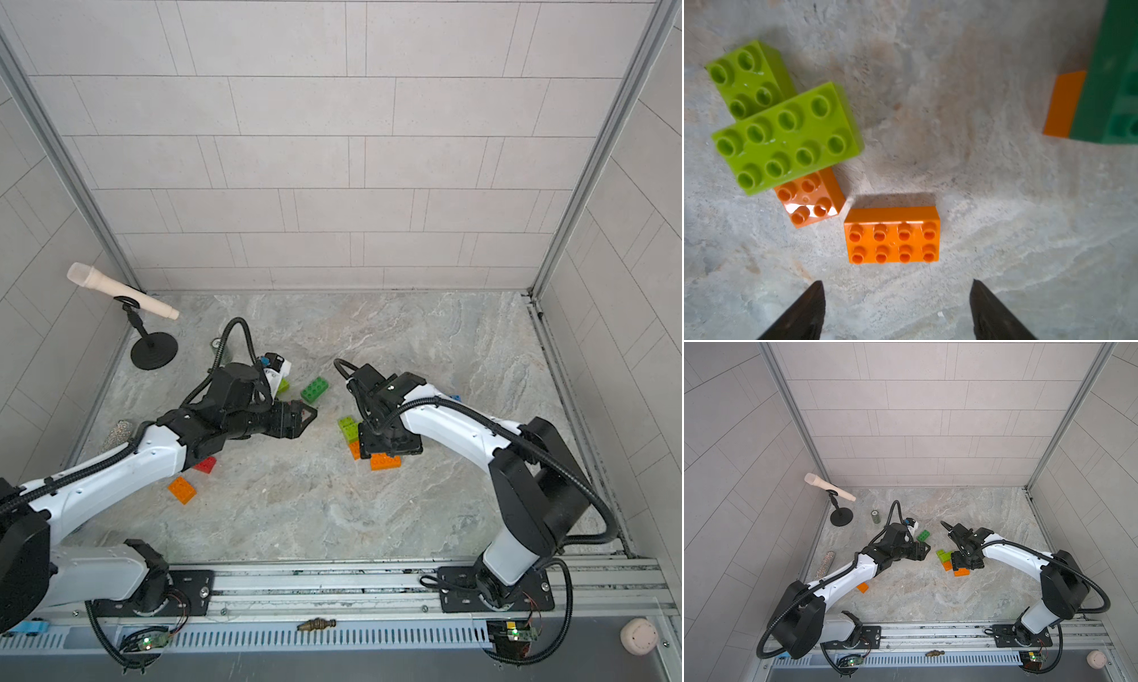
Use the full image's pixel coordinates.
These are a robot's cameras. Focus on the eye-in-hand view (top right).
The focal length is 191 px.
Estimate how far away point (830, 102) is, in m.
0.084
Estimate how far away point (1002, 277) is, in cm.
16.1
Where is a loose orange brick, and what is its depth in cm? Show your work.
Pixel: (892, 235)
Edge pixels: (845, 237), (940, 234)
Size in pixels = sqrt((940 - 845)**2 + (237 - 234)**2) = 95 px
Actual size ~ 6.2 cm
Depth = focal length * actual size / size in pixels = 191 * 6.2 / 95 = 12.5 cm
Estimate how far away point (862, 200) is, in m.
0.142
